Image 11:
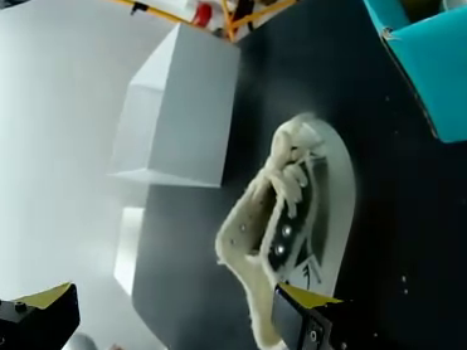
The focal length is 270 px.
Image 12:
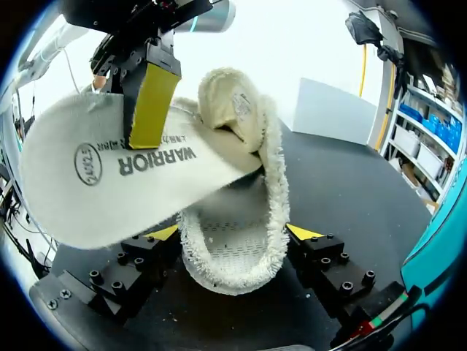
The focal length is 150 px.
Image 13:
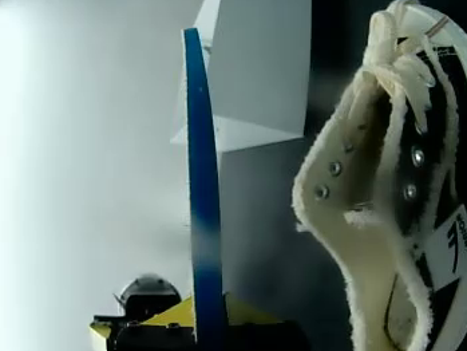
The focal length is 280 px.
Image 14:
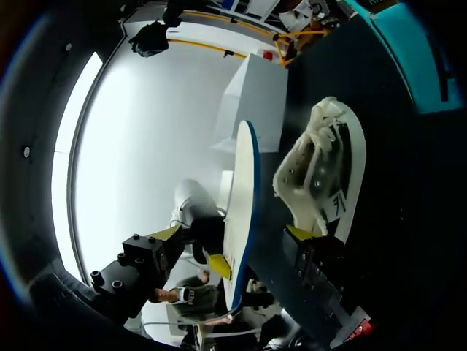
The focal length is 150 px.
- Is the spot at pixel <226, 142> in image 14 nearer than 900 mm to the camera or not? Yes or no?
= yes
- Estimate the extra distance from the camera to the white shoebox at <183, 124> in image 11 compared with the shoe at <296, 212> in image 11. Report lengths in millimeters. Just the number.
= 196
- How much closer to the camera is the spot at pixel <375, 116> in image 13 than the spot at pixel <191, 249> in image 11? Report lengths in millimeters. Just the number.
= 347
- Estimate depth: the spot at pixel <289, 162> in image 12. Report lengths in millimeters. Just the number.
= 232
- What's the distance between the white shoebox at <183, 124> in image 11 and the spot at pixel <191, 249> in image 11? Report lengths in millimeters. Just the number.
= 246
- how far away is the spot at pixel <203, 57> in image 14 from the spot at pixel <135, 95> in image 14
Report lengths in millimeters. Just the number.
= 954
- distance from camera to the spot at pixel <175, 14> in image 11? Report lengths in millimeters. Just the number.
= 1933
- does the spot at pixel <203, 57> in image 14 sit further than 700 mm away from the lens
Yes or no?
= yes
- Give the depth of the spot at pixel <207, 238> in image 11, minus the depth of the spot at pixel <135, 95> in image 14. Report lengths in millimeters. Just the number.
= -858
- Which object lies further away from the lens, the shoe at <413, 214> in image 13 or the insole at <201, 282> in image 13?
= shoe
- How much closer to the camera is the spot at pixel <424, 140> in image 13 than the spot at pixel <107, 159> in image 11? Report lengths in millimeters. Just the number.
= 1385
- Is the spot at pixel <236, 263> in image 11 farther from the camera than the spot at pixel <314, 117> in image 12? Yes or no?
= no
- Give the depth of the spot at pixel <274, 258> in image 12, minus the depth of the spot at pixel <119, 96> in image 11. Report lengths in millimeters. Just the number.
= -1483
